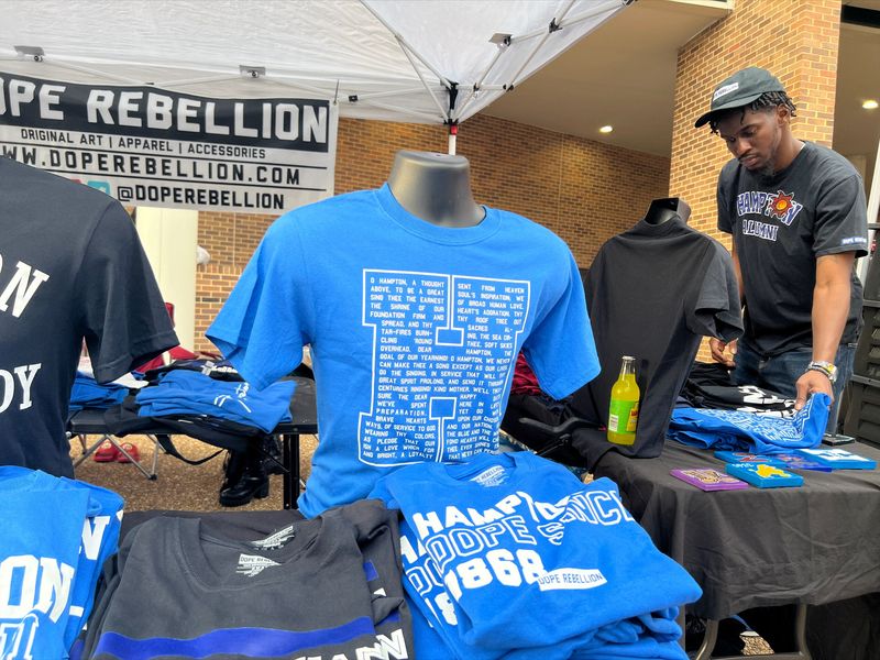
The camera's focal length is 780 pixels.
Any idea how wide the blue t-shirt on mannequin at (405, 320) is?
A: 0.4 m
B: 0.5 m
B
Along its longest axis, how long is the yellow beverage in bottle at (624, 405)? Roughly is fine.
0.2 m
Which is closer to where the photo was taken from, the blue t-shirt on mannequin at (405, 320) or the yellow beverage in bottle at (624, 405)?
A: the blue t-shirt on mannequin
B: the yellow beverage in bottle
A
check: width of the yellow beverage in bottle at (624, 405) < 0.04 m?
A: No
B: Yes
A
